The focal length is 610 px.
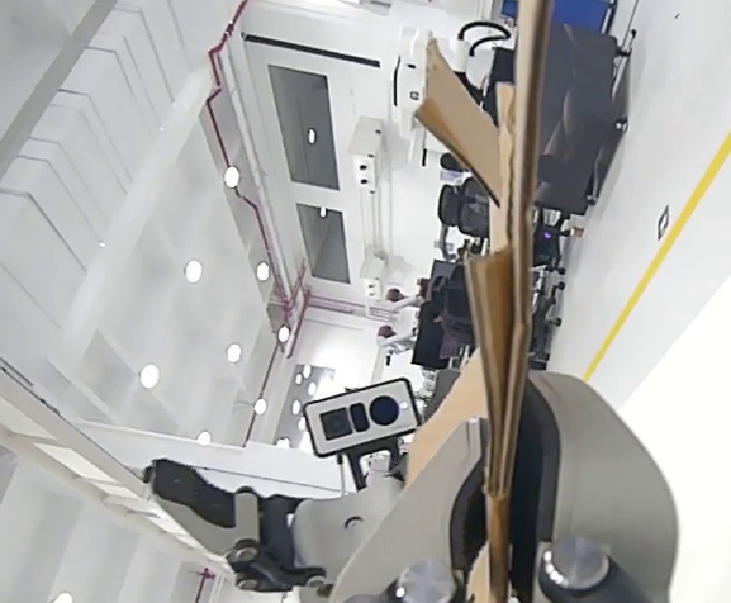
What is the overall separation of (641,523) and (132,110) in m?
5.673

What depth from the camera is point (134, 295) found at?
6.135 m

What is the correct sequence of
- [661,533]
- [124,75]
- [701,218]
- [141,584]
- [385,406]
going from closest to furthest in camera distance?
[661,533] → [385,406] → [701,218] → [124,75] → [141,584]

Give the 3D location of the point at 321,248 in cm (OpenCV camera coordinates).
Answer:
(-53.5, -59.9, 781.8)

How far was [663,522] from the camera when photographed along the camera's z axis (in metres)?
0.080

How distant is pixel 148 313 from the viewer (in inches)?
247.20

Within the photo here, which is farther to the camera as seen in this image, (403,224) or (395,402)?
(403,224)

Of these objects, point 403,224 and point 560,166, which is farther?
point 403,224

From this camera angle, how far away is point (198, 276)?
7179 millimetres

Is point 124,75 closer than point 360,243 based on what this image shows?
Yes

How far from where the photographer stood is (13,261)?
4457 mm

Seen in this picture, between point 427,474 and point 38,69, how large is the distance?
19.109ft

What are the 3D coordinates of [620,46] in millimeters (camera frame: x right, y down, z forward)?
(1506, -1568, 3696)

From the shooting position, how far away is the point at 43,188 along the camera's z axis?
15.168ft

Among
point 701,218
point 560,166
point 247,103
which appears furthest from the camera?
point 247,103

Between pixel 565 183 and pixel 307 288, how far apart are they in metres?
4.813

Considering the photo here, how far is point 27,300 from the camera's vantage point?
458.9 centimetres

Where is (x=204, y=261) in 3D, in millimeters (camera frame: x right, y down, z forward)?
(-1700, -383, 7250)

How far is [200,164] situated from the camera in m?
6.865

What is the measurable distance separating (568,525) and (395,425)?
28.3 centimetres

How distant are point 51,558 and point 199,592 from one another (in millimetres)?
2405

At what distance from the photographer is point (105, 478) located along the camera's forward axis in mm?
5253

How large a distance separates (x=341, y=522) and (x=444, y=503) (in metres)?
0.196
